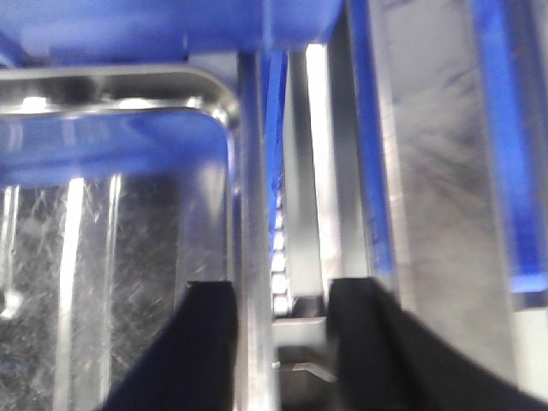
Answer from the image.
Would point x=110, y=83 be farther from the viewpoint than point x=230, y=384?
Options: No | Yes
Yes
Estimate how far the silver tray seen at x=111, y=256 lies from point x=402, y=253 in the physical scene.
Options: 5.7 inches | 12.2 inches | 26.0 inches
5.7 inches
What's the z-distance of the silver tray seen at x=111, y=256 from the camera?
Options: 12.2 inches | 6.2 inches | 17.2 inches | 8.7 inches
8.7 inches
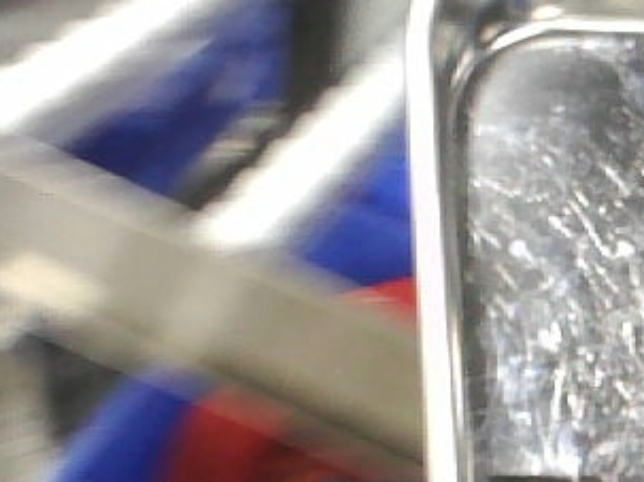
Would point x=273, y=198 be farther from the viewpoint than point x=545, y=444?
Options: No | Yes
Yes
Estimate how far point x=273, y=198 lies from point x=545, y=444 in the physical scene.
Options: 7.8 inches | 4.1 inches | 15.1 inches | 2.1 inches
15.1 inches
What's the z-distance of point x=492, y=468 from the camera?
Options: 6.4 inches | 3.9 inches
6.4 inches
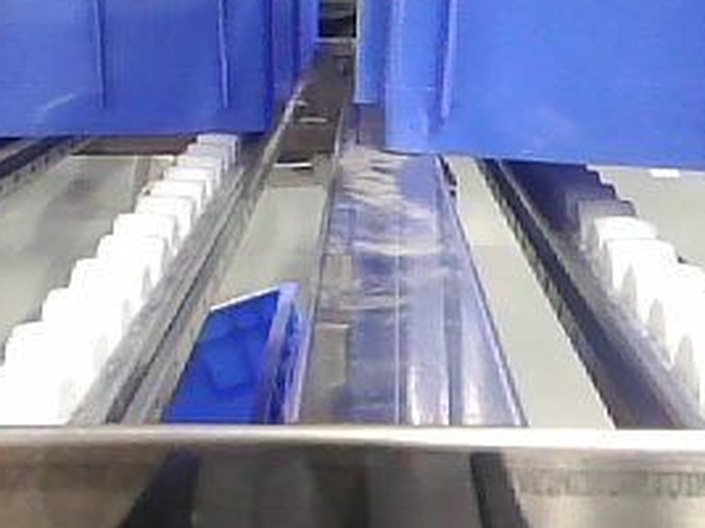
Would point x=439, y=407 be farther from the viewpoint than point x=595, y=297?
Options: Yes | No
No
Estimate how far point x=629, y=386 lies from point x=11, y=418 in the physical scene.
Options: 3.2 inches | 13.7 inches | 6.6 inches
6.6 inches
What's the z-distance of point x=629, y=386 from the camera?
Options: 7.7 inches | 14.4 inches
14.4 inches
